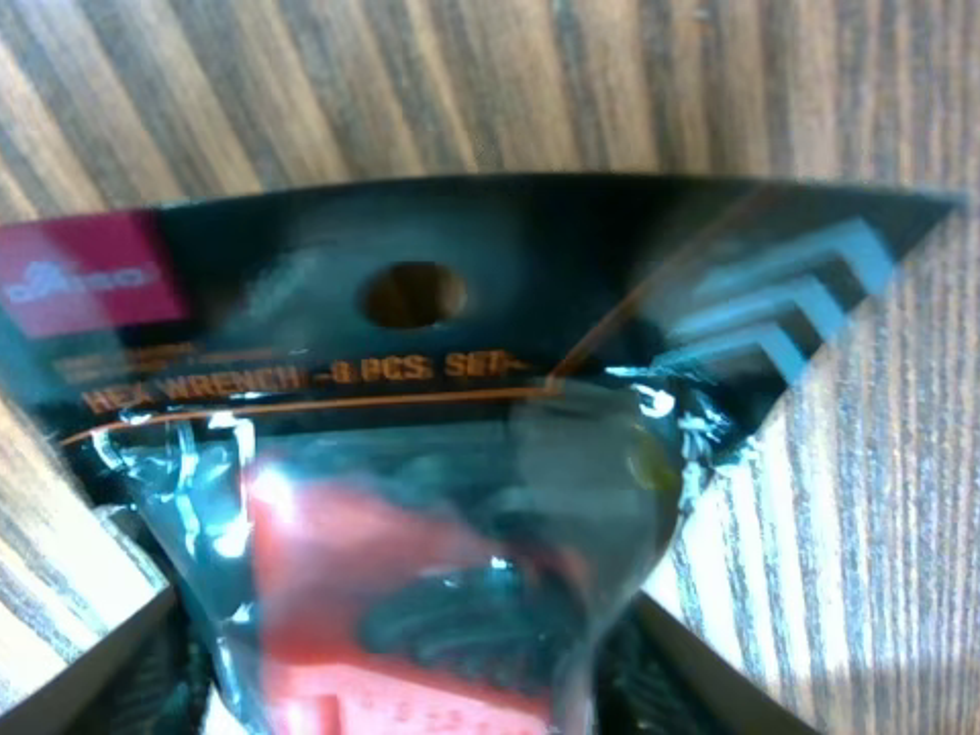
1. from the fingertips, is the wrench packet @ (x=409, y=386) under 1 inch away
No
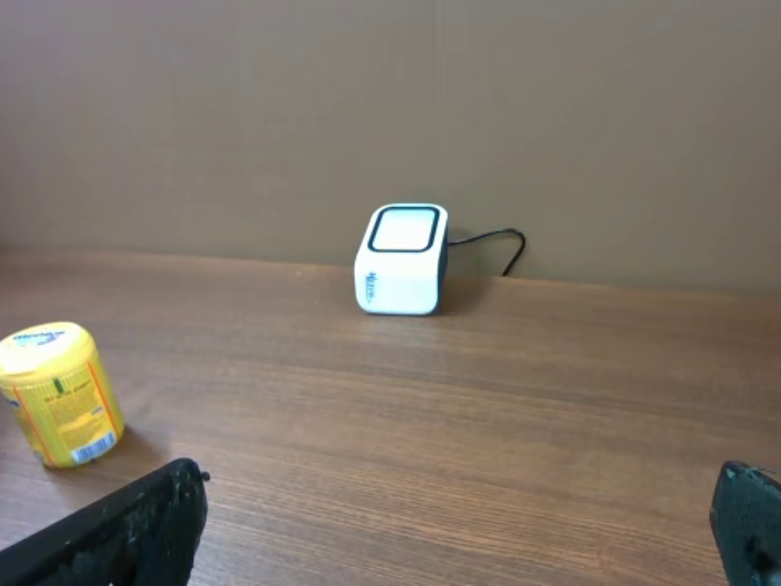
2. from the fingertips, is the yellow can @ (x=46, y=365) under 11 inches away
No
